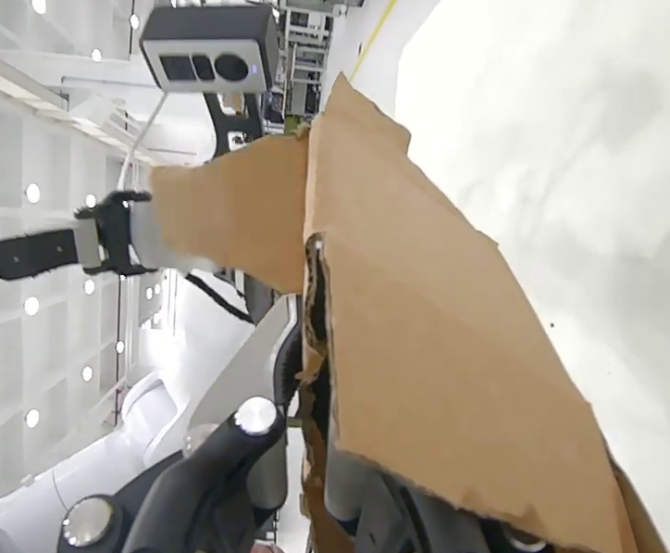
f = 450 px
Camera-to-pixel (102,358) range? About 6.50m.
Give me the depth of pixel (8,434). About 4.80m.
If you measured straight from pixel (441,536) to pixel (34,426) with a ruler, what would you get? About 6.57m.
